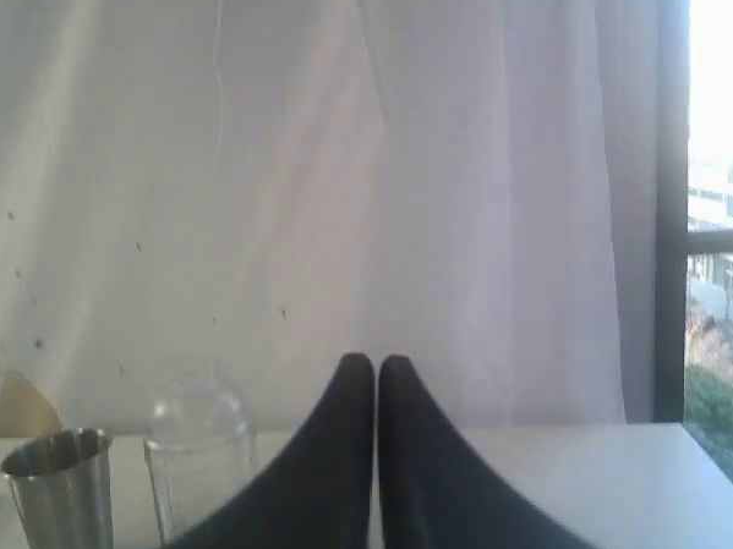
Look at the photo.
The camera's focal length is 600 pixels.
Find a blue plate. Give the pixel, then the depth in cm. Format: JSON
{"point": null, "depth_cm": null}
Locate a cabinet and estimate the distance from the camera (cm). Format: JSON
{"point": null, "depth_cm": null}
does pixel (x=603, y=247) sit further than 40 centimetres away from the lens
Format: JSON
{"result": true}
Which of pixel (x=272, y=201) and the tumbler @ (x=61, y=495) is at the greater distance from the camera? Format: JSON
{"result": "pixel (x=272, y=201)"}
